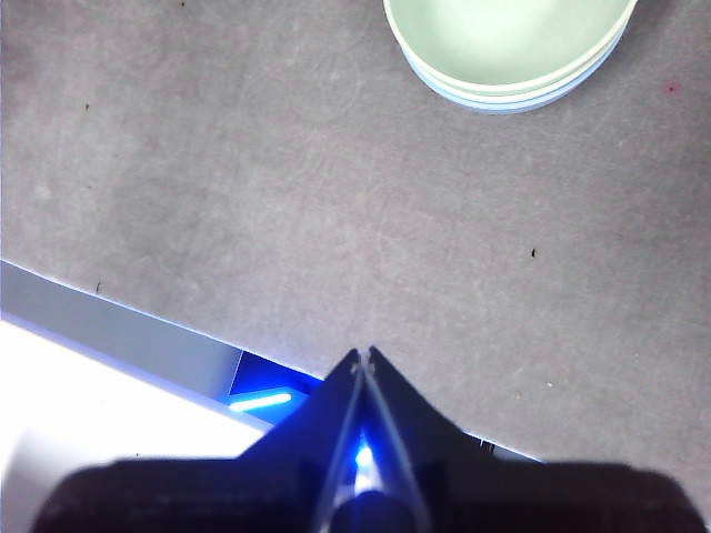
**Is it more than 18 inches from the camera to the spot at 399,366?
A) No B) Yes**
A) No

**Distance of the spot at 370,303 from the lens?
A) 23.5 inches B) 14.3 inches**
B) 14.3 inches

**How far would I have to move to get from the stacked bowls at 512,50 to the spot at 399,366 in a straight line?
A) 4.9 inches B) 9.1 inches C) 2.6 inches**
B) 9.1 inches

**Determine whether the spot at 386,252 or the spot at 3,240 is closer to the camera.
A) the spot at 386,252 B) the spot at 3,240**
A) the spot at 386,252

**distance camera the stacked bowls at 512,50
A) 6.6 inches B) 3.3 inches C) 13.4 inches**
C) 13.4 inches

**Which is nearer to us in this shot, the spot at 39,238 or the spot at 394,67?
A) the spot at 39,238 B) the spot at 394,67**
B) the spot at 394,67

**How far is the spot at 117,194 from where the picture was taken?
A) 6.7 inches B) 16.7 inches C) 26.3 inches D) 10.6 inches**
B) 16.7 inches

